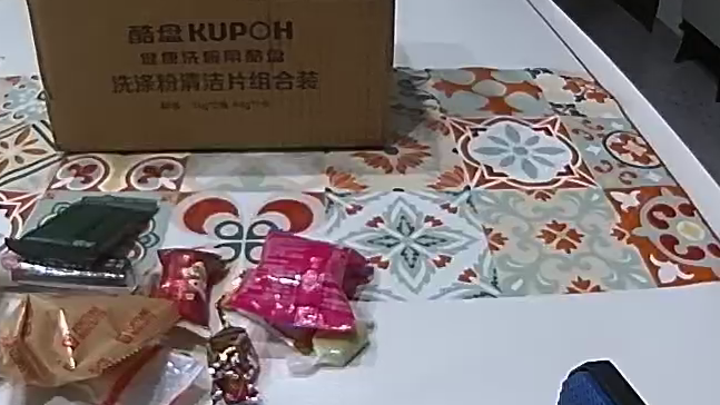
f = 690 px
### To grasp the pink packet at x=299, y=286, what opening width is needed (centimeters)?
Width-wise, the pink packet at x=299, y=286 comes in at 5.1 centimeters.

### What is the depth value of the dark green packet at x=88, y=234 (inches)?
The dark green packet at x=88, y=234 is at a depth of 14.2 inches.

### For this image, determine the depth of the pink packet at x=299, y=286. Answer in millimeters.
The range from the camera to the pink packet at x=299, y=286 is 312 millimeters.

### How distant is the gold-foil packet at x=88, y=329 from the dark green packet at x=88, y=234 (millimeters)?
From the dark green packet at x=88, y=234 to the gold-foil packet at x=88, y=329 it is 103 millimeters.

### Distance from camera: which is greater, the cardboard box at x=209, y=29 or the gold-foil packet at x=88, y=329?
For the cardboard box at x=209, y=29 versus the gold-foil packet at x=88, y=329, the deeper object is the cardboard box.

